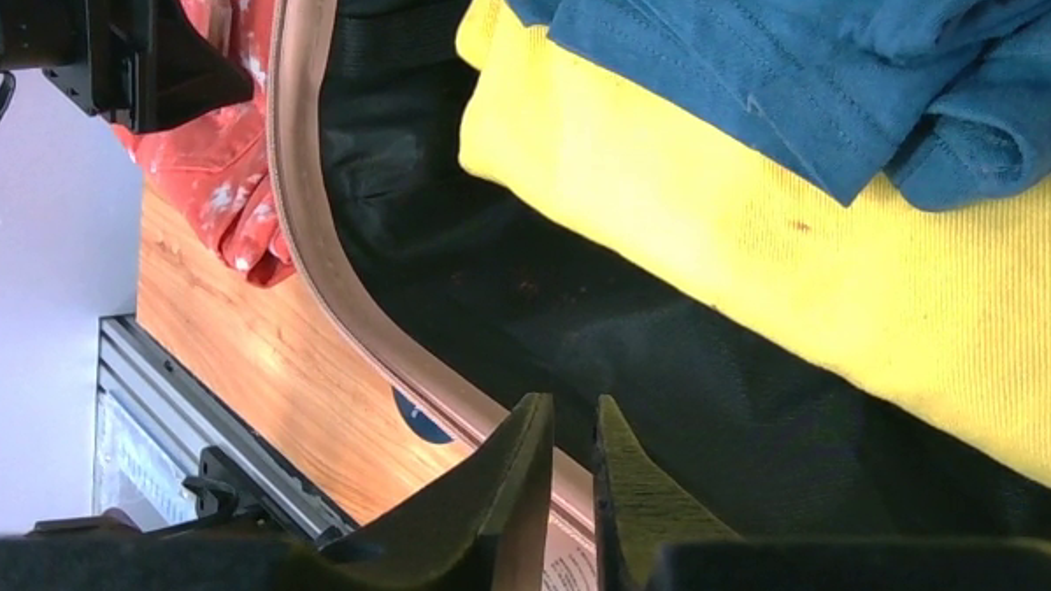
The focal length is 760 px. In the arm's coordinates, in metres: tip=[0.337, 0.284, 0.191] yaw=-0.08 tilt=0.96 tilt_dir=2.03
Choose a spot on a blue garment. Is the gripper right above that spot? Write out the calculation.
Blue garment: pixel (897, 35)
Spot straight below the gripper: (786, 352)
Error right in the picture ≈ 0.042 m
Error up in the picture ≈ 0.081 m
Picture right, in the arm's axes = (cos(yaw), sin(yaw)) = (cos(-0.08), sin(-0.08)) = (0.997, -0.080)
Picture up, in the arm's axes = (-sin(yaw), cos(yaw)) = (0.080, 0.997)
Move = error right × picture right + error up × picture up = 0.042 × (0.997, -0.080) + 0.081 × (0.080, 0.997) = (0.048, 0.077) m
Goal = tip + move = (0.337, 0.284) + (0.048, 0.077) = (0.385, 0.361) m
Distance to move = √(0.048² + 0.077²) = 0.091 m
Lined up (within 0.02 m)? 0.091 ≥ 0.02, so no
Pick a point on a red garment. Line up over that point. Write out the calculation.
Red garment: pixel (204, 160)
Spot straight below the gripper: (786, 352)
Error right in the picture ≈ -0.386 m
Error up in the picture ≈ 0.086 m
Picture right, in the arm's axes = (cos(yaw), sin(yaw)) = (cos(-0.08), sin(-0.08)) = (0.997, -0.080)
Picture up, in the arm's axes = (-sin(yaw), cos(yaw)) = (0.080, 0.997)
Move = error right × picture right + error up × picture up = -0.386 × (0.997, -0.080) + 0.086 × (0.080, 0.997) = (-0.378, 0.117) m
Goal = tip + move = (0.337, 0.284) + (-0.378, 0.117) = (-0.041, 0.401) m
Distance to move = √((-0.378)² + 0.117²) = 0.396 m
Already lined up (within 0.02 m)? 0.396 ≥ 0.02, so no
